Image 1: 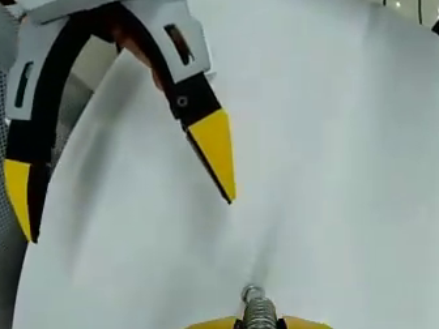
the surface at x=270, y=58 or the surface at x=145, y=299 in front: The surface at x=145, y=299
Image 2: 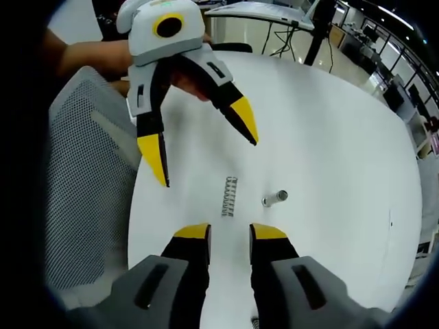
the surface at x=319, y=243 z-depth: 163 millimetres
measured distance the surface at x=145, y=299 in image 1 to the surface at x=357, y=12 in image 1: 405 millimetres
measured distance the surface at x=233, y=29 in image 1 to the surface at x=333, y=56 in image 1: 112 millimetres
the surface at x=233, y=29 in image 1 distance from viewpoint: 281 millimetres
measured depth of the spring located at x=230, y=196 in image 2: 193 millimetres
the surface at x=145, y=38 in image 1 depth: 130 millimetres
